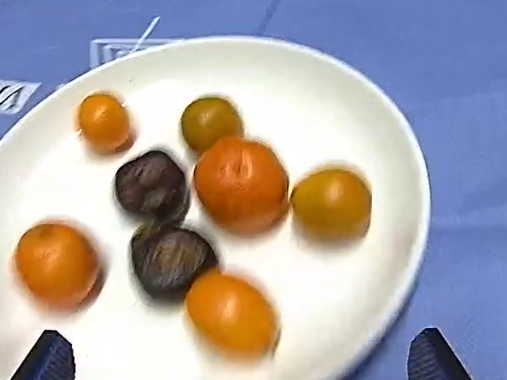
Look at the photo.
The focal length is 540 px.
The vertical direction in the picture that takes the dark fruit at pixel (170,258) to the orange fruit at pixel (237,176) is up.
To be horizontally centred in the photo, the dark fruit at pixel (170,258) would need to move right.
